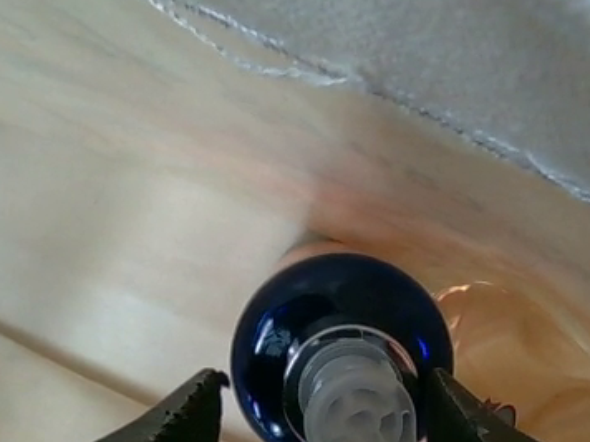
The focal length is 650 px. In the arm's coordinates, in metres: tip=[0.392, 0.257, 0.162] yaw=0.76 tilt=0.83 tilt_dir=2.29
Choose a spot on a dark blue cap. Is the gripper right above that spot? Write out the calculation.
Dark blue cap: at (340, 290)
Spot straight below the gripper: (320, 379)
Error right in the image ≈ 0.004 m
Error up in the image ≈ 0.021 m
Image right, in the arm's axes = (cos(yaw), sin(yaw)) = (cos(0.76), sin(0.76)) = (0.725, 0.689)
Image up, in the arm's axes = (-sin(yaw), cos(yaw)) = (-0.689, 0.725)
Move = error right × image right + error up × image up = 0.004 × (0.725, 0.689) + 0.021 × (-0.689, 0.725) = (-0.012, 0.018) m
New position = tip + move = (0.392, 0.257) + (-0.012, 0.018) = (0.380, 0.275) m
Length of the move = √((-0.012)² + 0.018²) = 0.022 m
Lined up (within 0.02 m)? 0.022 ≥ 0.02, so no
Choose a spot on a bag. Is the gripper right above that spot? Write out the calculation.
Bag: at (105, 171)
Spot straight below the gripper: (320, 379)
Error right in the image ≈ -0.087 m
Error up in the image ≈ 0.066 m
Image right, in the arm's axes = (cos(yaw), sin(yaw)) = (cos(0.76), sin(0.76)) = (0.725, 0.689)
Image up, in the arm's axes = (-sin(yaw), cos(yaw)) = (-0.689, 0.725)
Move = error right × image right + error up × image up = -0.087 × (0.725, 0.689) + 0.066 × (-0.689, 0.725) = (-0.109, -0.012) m
New position = tip + move = (0.392, 0.257) + (-0.109, -0.012) = (0.283, 0.245) m
Length of the move = √((-0.109)² + (-0.012)²) = 0.110 m
Lined up (within 0.02 m)? 0.110 ≥ 0.02, so no
